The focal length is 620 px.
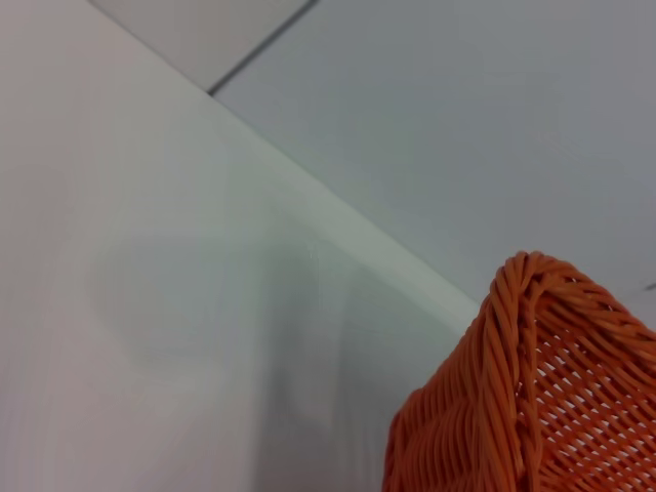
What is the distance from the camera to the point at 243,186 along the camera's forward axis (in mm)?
339

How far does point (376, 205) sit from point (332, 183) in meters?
0.039

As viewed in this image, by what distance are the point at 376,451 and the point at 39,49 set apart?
0.241 metres

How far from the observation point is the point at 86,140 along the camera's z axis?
262mm

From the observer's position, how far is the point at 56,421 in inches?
7.51

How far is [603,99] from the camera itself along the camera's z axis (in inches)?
14.64

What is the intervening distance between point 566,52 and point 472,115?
0.200ft

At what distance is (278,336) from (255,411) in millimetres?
45

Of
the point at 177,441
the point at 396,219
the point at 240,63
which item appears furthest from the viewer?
the point at 396,219

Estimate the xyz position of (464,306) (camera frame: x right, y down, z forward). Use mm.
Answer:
(116, 47, 508)

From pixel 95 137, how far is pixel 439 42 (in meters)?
0.188

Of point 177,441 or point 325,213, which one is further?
point 325,213

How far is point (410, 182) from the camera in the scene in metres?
0.423

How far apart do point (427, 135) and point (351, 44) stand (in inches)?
3.24

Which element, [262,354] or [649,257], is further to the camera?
[649,257]

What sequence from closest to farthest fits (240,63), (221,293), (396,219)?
(221,293), (240,63), (396,219)

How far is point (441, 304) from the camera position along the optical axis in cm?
47.2

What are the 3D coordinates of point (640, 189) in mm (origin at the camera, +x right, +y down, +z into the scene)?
(216, -40, 427)

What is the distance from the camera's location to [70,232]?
0.231 meters

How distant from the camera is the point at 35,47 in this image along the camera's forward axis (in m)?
0.265

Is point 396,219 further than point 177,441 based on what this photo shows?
Yes

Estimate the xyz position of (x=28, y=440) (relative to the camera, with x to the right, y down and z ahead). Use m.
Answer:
(-0.084, 0.055, 0.181)

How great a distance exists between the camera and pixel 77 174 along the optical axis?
24.8cm
